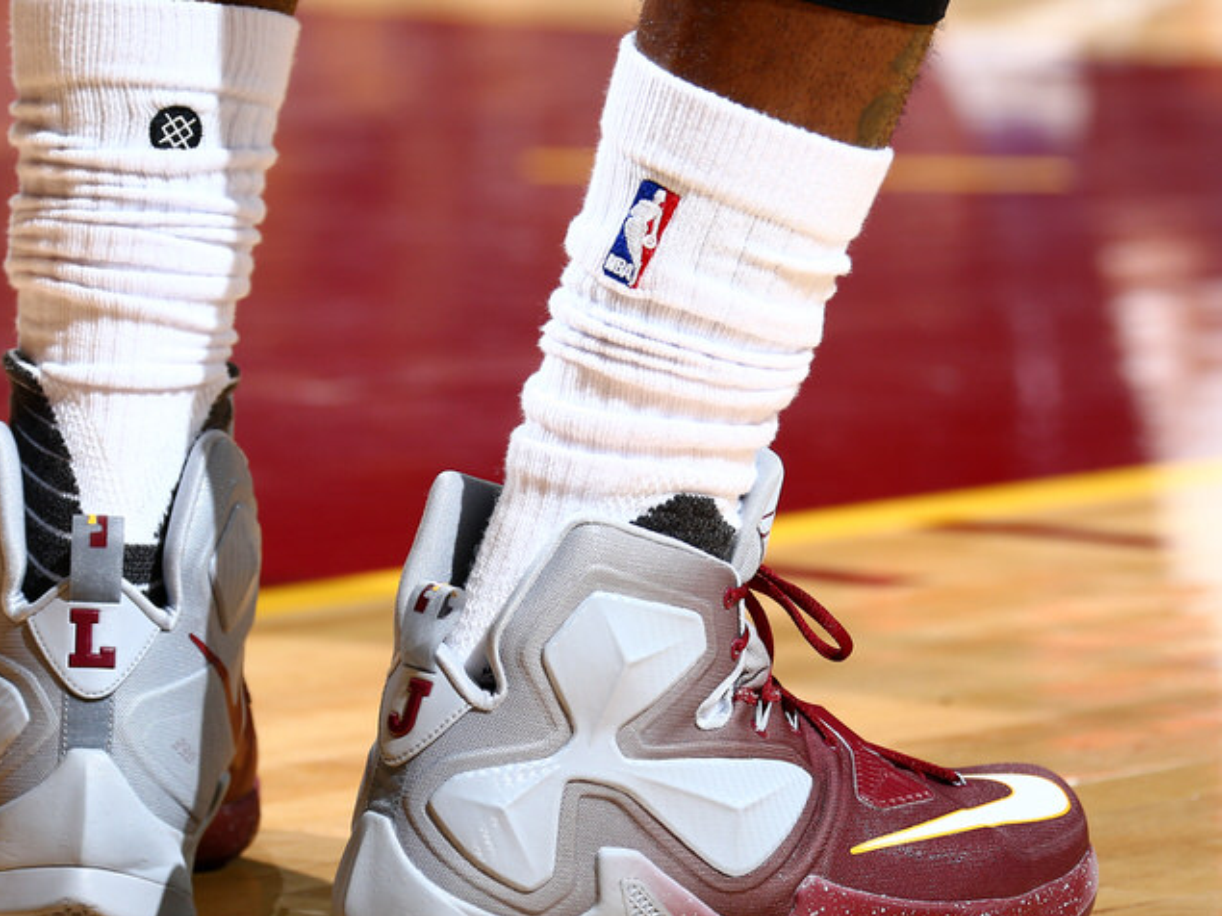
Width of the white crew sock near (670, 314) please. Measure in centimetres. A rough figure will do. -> approximately 11 centimetres
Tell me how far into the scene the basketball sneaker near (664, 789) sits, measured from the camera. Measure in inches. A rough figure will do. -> approximately 60 inches
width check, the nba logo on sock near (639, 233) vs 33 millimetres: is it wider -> no
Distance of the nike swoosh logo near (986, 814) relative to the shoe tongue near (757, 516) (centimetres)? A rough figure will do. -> approximately 18 centimetres
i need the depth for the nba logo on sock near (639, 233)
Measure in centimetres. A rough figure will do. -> approximately 149 centimetres
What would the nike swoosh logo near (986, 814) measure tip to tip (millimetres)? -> approximately 99 millimetres
